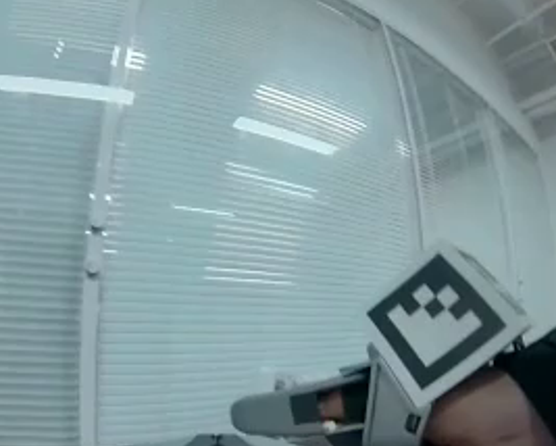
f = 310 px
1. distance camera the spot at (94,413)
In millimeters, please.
477 millimeters
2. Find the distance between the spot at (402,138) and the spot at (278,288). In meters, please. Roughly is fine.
0.87 meters
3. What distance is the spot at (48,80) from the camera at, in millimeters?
626 millimeters
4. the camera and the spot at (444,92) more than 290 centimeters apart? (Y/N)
N
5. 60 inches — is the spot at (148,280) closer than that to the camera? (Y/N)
Y
